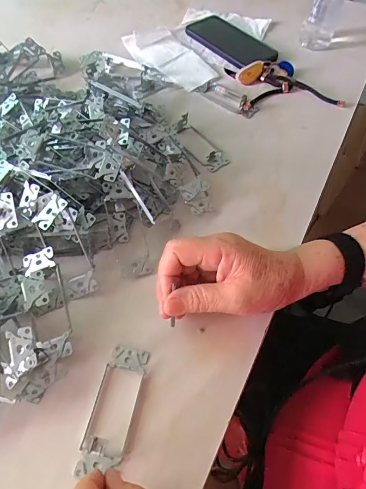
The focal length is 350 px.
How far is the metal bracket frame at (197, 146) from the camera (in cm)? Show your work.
Edges: (176, 122), (220, 169)
Actual size ≈ 8.7 cm
Size in the image = √((220 − 176)² + (169 − 122)²) = 64 px
Distance = focal length × actual size / size in the image = 350 × 8.7 / 64 = 47.6 cm
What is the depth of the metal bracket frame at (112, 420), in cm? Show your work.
Edges: (120, 345), (84, 476)
Actual size ≈ 11.6 cm
Size in the image = √((120 − 84)² + (476 − 345)²) = 136 px
Distance = focal length × actual size / size in the image = 350 × 11.6 / 136 = 29.9 cm
